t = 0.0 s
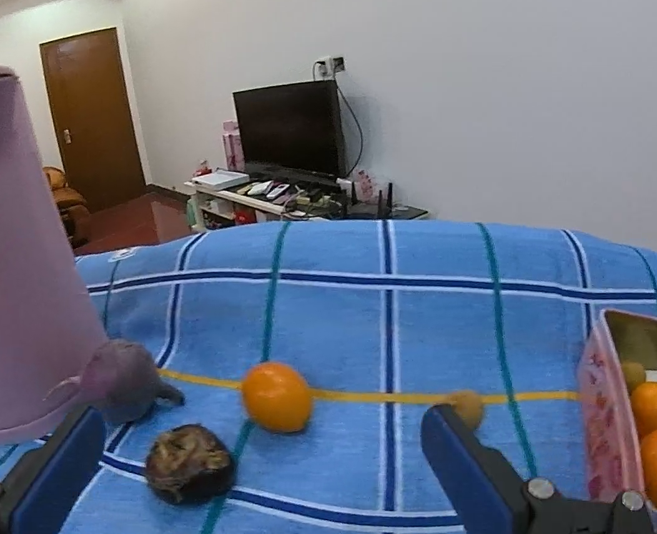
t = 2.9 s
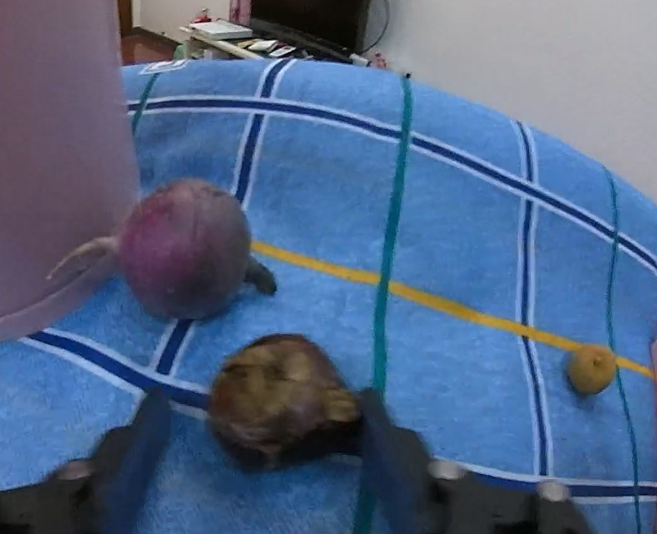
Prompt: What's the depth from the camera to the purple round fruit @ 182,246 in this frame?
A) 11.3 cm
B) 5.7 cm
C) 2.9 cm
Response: A

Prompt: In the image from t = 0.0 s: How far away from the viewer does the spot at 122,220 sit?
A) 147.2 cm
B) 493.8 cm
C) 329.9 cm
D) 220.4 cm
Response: C

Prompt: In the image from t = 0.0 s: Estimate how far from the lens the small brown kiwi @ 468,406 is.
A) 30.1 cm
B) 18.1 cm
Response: B

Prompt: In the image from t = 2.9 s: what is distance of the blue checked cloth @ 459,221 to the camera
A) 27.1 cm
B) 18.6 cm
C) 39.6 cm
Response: B

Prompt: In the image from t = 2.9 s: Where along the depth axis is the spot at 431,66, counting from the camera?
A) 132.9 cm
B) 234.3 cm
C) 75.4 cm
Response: A

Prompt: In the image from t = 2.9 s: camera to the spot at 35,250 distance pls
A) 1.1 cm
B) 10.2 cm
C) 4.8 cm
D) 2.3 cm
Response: B

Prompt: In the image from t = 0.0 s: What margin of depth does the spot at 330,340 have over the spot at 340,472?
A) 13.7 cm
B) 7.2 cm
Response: B

